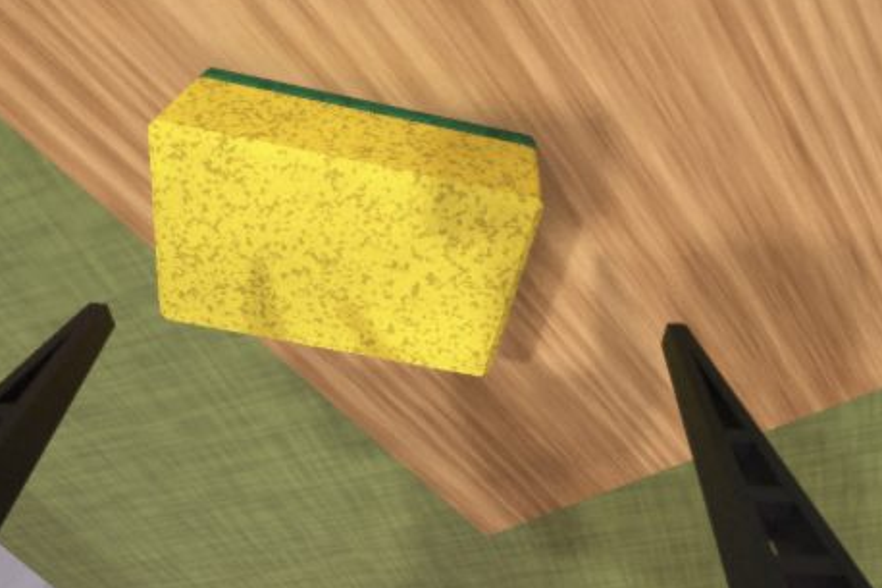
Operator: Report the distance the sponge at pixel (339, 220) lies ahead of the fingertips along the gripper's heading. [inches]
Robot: Still 2.1 inches.
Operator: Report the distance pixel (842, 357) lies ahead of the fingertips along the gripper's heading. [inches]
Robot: Still 3.4 inches.
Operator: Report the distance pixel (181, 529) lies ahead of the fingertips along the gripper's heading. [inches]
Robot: Still 3.4 inches.
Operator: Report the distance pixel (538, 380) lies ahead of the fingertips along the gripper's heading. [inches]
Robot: Still 3.4 inches.
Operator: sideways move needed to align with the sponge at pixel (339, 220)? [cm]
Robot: Something like 1.8 centimetres left.
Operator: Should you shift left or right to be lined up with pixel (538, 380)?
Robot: Right, judging by the image.
